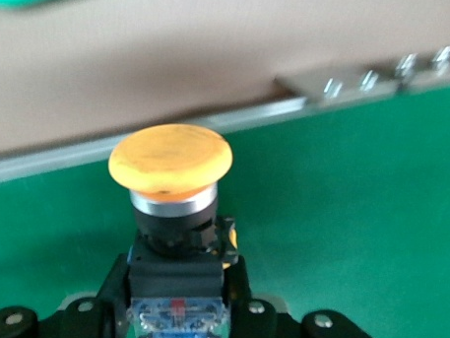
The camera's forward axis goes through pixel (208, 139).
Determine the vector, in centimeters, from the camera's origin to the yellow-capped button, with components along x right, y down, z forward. [-1.3, 0.7, 12.0]
